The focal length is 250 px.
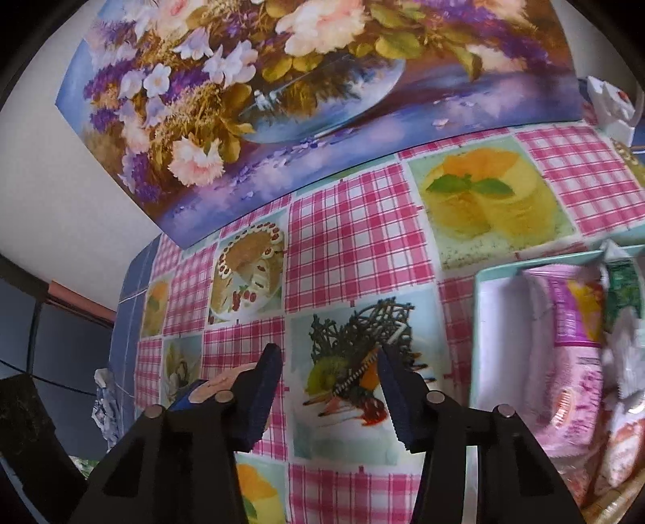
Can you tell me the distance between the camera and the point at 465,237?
0.150 metres

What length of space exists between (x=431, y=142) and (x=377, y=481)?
0.279 meters

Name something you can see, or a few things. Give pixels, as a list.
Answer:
- snack tray (479, 323)

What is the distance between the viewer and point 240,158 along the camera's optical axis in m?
0.228

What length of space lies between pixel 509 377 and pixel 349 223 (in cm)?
16.7

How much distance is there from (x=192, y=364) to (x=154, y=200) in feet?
0.772

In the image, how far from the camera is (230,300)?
0.250m

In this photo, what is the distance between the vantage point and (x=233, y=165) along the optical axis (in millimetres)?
236

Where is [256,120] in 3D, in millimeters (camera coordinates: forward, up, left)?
(193, 157, 67)

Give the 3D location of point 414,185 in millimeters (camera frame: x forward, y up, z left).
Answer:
(186, 82, -73)

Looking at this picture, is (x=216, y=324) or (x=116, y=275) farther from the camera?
(x=116, y=275)

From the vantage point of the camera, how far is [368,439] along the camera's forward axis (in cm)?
13.5

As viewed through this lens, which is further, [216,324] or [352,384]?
[216,324]

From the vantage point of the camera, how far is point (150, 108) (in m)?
0.169

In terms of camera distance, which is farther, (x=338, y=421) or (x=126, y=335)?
(x=126, y=335)

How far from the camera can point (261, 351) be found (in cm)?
20.5

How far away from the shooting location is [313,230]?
0.224 meters

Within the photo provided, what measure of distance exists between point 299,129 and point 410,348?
0.209m
